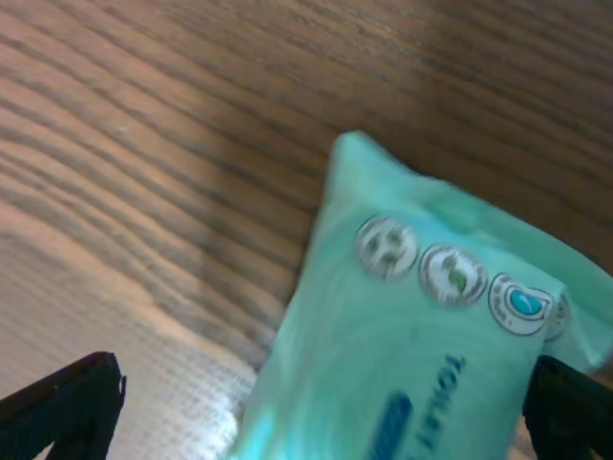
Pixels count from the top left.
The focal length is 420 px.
**Question:** How far from the camera would you say the spot at pixel (x=594, y=312) is?
**Answer:** 11.3 cm

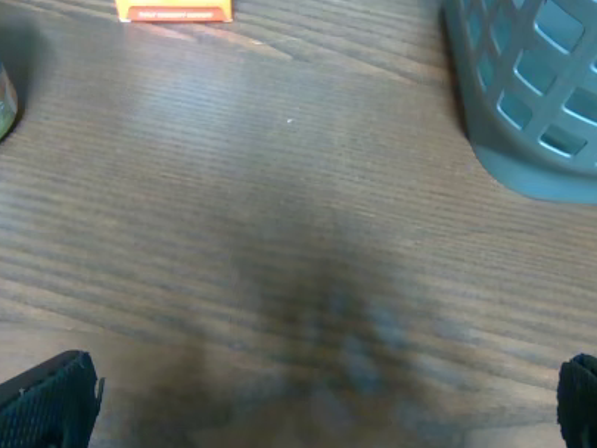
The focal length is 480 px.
**Question:** How far from the camera would you say the spot at pixel (x=264, y=15) is?
**Answer:** 30.9 cm

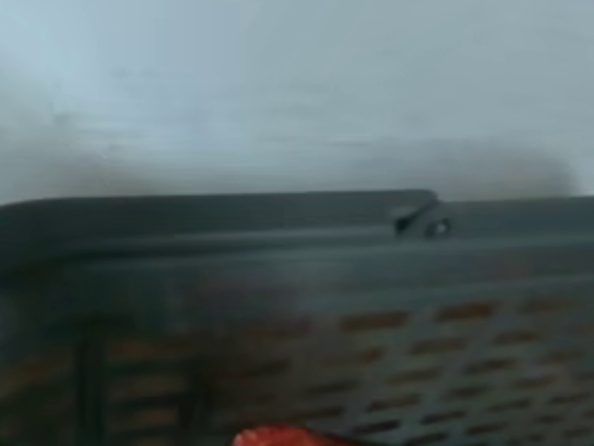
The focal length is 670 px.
**Question:** How far from the camera would you say the spot at pixel (x=416, y=208) is?
**Answer:** 19.5 cm

